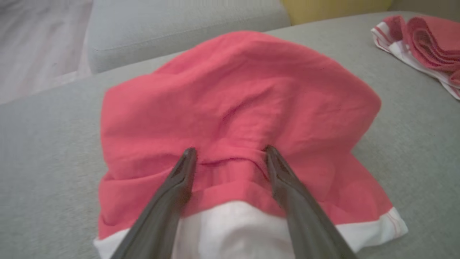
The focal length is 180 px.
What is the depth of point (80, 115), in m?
0.20
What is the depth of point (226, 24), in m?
0.43
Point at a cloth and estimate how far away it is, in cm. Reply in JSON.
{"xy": [251, 92], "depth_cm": 9.5}
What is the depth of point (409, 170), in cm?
14.8
